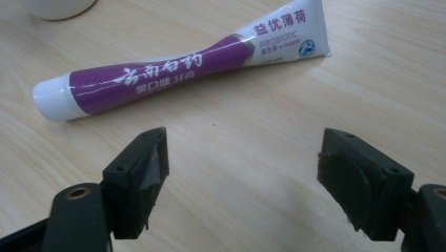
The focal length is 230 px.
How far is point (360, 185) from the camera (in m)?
0.07
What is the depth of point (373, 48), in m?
0.17
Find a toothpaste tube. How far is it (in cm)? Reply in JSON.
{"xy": [179, 71], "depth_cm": 14.0}
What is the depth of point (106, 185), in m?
0.07
